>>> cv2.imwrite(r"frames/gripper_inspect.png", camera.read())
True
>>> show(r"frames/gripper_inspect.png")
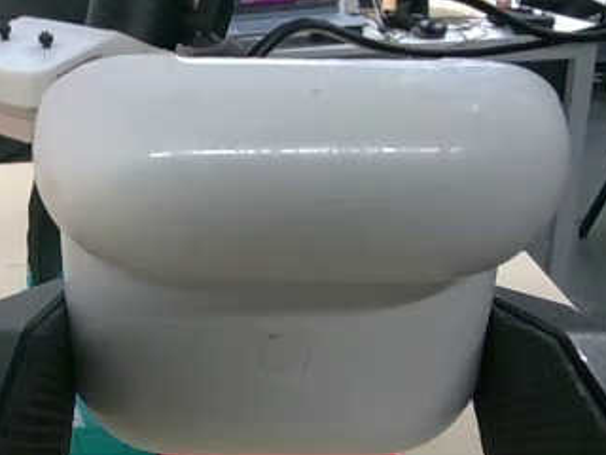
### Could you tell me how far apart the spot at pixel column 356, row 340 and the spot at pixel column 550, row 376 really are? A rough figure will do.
2 centimetres

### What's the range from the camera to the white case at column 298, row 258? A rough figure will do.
8 centimetres

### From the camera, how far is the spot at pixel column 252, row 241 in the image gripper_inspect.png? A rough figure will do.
7 centimetres

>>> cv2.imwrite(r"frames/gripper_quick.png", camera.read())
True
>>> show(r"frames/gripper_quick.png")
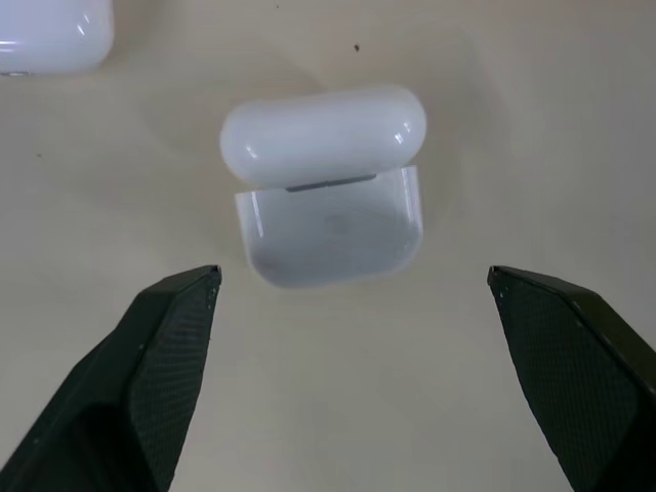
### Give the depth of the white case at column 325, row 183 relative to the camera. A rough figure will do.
10 centimetres

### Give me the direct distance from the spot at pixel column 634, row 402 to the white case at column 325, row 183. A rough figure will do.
8 centimetres

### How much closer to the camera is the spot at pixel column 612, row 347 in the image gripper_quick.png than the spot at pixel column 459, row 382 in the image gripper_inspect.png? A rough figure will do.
3 centimetres

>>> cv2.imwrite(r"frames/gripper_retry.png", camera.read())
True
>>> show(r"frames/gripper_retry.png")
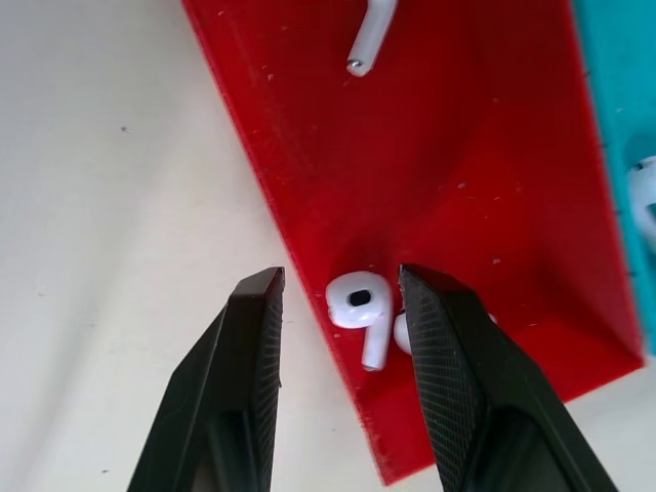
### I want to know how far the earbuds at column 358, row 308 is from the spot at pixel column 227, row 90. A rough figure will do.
7 centimetres

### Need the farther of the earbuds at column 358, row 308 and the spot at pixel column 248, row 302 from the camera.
The earbuds at column 358, row 308

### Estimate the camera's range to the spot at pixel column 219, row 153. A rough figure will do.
11 centimetres

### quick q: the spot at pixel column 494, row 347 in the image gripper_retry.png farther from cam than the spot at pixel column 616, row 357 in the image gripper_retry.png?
No

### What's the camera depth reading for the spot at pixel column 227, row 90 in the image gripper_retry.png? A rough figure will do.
11 centimetres

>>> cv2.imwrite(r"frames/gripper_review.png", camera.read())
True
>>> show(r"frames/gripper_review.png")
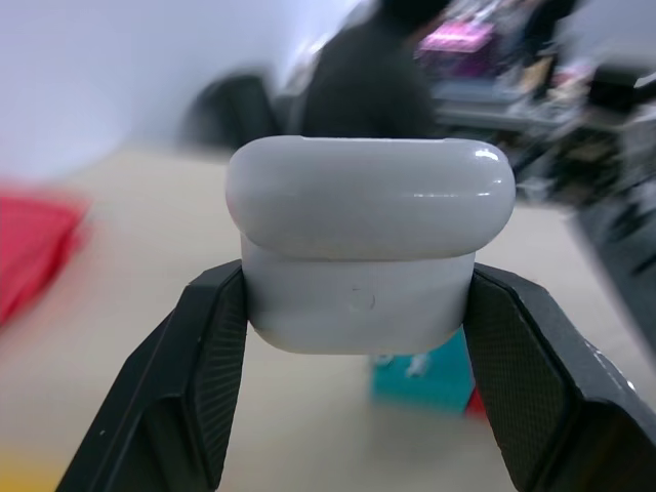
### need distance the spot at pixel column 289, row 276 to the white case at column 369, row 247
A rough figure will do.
2 centimetres

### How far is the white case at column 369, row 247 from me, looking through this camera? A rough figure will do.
8 centimetres

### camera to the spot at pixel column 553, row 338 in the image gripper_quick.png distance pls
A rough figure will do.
8 centimetres

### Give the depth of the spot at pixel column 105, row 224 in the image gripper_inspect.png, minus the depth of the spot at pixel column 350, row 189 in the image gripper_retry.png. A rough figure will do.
-4 centimetres

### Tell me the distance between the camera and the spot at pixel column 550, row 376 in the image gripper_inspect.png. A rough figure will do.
8 centimetres

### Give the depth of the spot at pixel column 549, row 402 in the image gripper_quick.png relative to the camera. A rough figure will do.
8 centimetres

